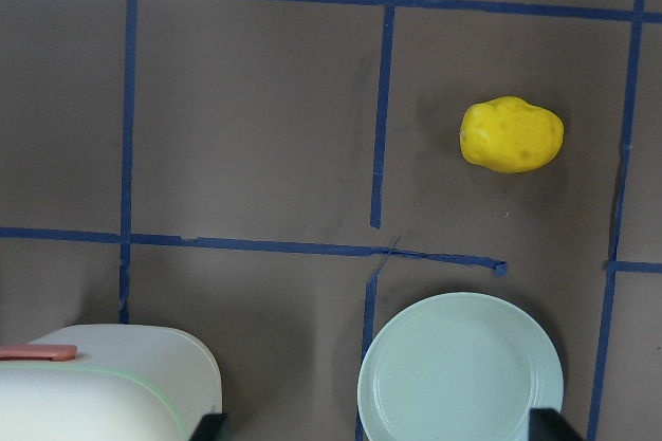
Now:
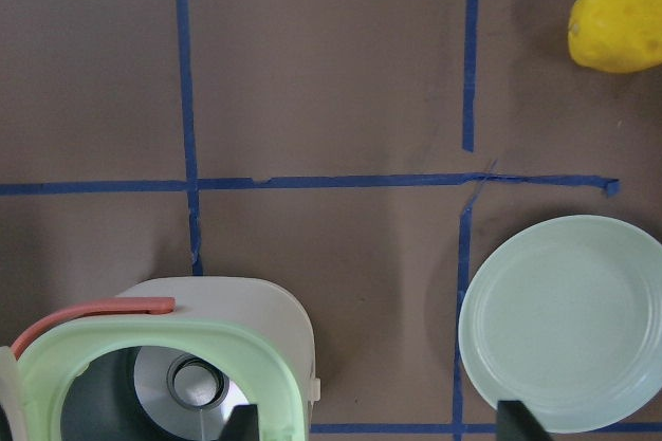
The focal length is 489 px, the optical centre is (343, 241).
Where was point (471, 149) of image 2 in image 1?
[377, 226]
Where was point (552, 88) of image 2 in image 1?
[450, 179]
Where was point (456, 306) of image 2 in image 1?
[359, 366]
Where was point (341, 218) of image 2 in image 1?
[259, 279]
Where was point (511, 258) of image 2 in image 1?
[408, 326]
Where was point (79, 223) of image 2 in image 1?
[17, 266]
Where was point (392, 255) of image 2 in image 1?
[304, 315]
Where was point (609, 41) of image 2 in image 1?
[490, 148]
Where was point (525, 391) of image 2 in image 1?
out of view
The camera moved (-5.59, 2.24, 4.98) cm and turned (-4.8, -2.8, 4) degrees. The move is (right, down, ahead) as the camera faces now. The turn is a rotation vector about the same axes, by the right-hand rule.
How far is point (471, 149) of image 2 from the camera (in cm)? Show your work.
Match in image 1: (377, 226)
Lens distortion: small
Corrected for the turn = (377, 226) rotated by (4.8, 2.8, -4) degrees = (399, 181)
Disparity in x = 399 - 471 = -72 px
Pixels from centre = 399 - 343 = 56 px
Depth = (focal length × move right - pixels from centre × move ahead) / disparity = (489 × (-5.59) - 56 × 4.98) / (-72) = (-2733.51 - 278.88) / (-72) = -3012.39 / (-72) = 41.8 cm
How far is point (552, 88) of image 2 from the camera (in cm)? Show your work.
Match in image 1: (450, 179)
Lens distortion: small
Corrected for the turn = (450, 179) rotated by (4.8, 2.8, -4) degrees = (471, 127)
Disparity in x = 471 - 552 = -81 px
Pixels from centre = 471 - 343 = 128 px
Depth = (focal length × move right - pixels from centre × move ahead) / disparity = (489 × (-5.59) - 128 × 4.98) / (-81) = (-2733.51 - 637.44) / (-81) = -3370.95 / (-81) = 41.6 cm
